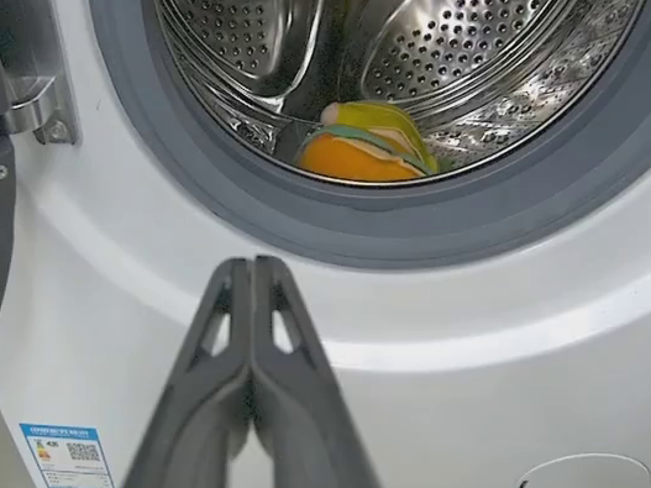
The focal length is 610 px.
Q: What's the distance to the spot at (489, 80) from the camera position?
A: Roughly 67.9 centimeters
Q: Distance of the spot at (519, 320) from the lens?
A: Roughly 43.8 centimeters
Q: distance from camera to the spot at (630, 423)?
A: Roughly 48.2 centimeters
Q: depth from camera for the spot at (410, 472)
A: Roughly 52.7 centimeters
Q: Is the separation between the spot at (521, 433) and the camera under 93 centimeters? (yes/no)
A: Yes
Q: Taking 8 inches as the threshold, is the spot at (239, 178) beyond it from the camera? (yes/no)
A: Yes
